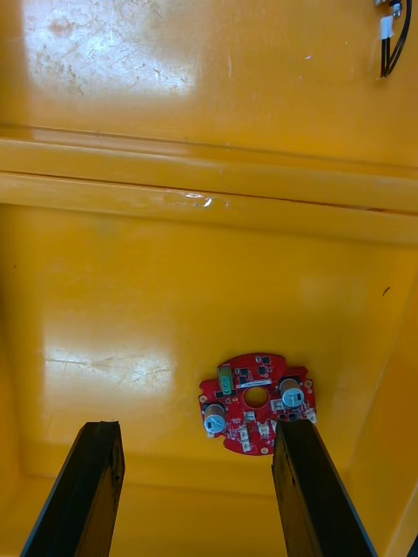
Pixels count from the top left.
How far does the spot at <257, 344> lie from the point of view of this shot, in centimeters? 26.3 cm.
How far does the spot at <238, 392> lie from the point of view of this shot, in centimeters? 27.1 cm.
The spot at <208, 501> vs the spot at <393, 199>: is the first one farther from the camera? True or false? True.
